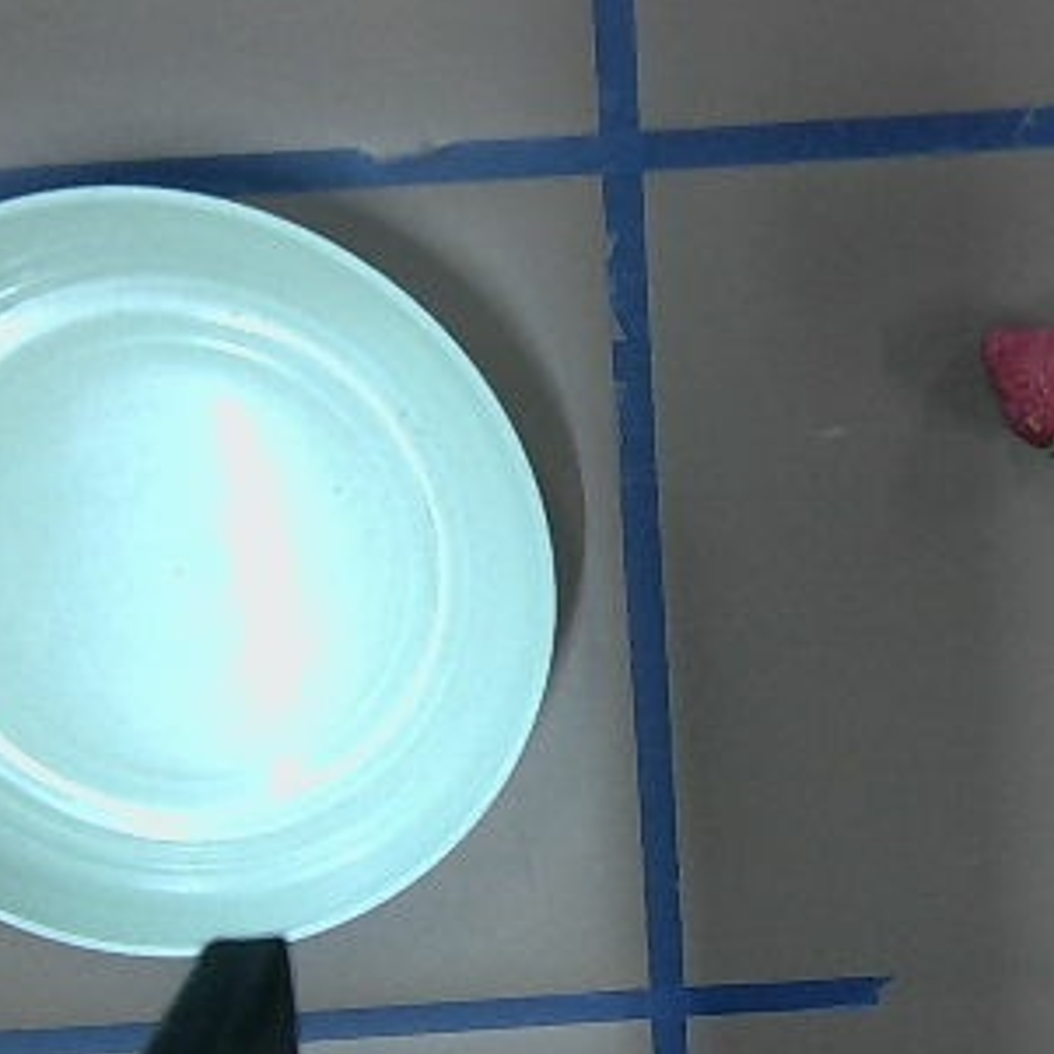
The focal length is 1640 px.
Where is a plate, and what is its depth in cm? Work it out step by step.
Location: (152, 548)
Edge pixels: (147, 190), (147, 950)
Size in pixels = 950 - 190 = 760 px
Physical size ≈ 19.6 cm
Depth = focal length × physical size / size in pixels = 1640 × 19.6 / 760 = 42.3 cm
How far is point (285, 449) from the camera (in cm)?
41.1
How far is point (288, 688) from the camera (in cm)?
42.8
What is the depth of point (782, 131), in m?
0.40
